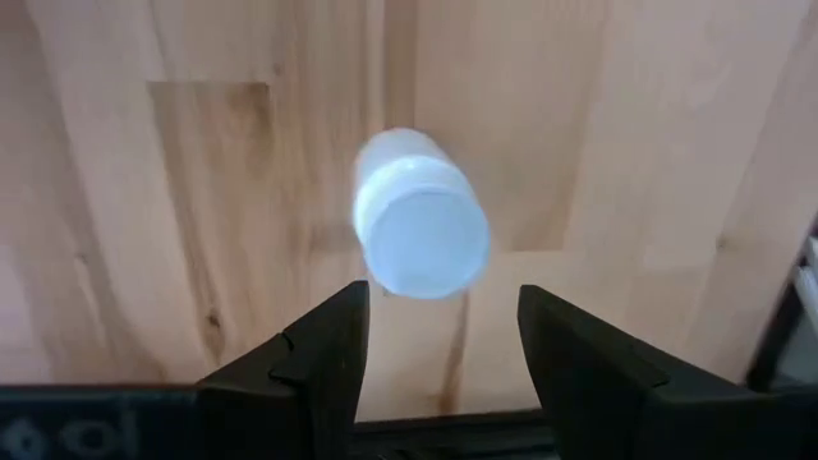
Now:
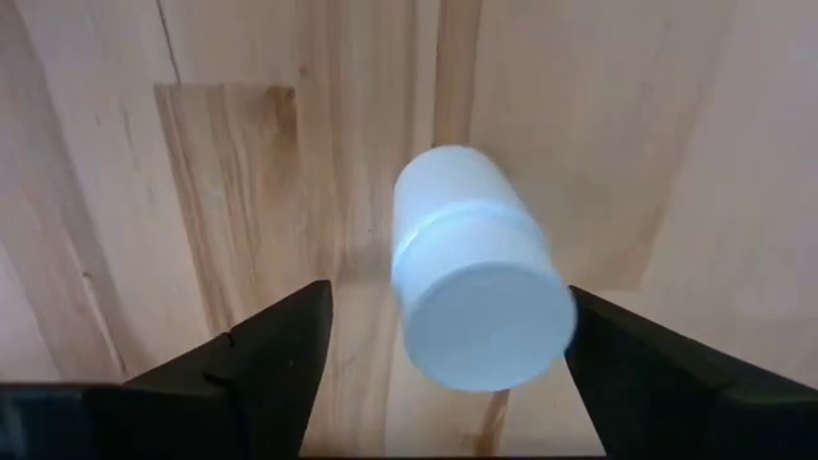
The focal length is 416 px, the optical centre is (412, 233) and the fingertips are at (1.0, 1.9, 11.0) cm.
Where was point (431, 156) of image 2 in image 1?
[383, 137]
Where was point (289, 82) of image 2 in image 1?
[265, 79]
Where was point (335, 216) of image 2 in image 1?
[305, 193]
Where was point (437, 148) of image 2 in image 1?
[388, 131]
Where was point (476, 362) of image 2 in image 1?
[424, 277]
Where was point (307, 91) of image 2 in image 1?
[280, 86]
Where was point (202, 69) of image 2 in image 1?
[190, 67]
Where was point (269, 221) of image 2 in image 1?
[249, 202]
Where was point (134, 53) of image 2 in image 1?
[131, 55]
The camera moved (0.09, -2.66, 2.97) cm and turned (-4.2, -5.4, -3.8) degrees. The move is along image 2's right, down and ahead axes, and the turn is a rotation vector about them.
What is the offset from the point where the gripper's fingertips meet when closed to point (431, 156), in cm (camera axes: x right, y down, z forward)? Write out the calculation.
Same point in image 1: (383, 137)
Lens distortion: small
With the camera's turn undone = (383, 137) rotated by (4.2, 5.4, 3.8) degrees = (430, 104)
Shift in y = 104 - 156 = -52 px
Pixels from centre = 104 - 233 = -129 px
Depth = (focal length * move down - pixels from centre * move ahead) / shift = (416 * (-2.66) - (-129) * 2.97) / (-52) = (-1106.56 - (-383.13)) / (-52) = -723.43 / (-52) = 13.9 cm
Right of the camera = (x - centre x) * depth / focal length = (431 - 412) * 13.9 / 416 = 0.6 cm
Down from the camera = (y - centre y) * depth / focal length = (156 - 233) * 13.9 / 416 = -2.6 cm
From the fingertips = (right, down, depth) - fingertips = (0.6, -2.6, 13.9) - (1.0, 1.9, 11.0) = (-0.4, -4.5, 2.9) cm
Is that point where the fingertips would close? no
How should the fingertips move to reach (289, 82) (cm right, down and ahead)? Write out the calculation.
Same point in image 1: (265, 79)
Lens distortion: small
With the camera's turn undone = (265, 79) rotated by (4.2, 5.4, 3.8) degrees = (315, 40)
Shift in y = 40 - 82 = -42 px
Pixels from centre = 40 - 233 = -193 px
Depth = (focal length * move down - pixels from centre * move ahead) / shift = (416 * (-2.66) - (-193) * 2.97) / (-42) = (-1106.56 - (-573.21)) / (-42) = -533.35 / (-42) = 12.7 cm
Right of the camera = (x - centre x) * depth / focal length = (289 - 412) * 12.7 / 416 = -3.8 cm
Down from the camera = (y - centre y) * depth / focal length = (82 - 233) * 12.7 / 416 = -4.6 cm
From the fingertips = (right, down, depth) - fingertips = (-3.8, -4.6, 12.7) - (1.0, 1.9, 11.0) = (-4.8, -6.5, 1.7) cm
Is that point where the fingertips would close? no
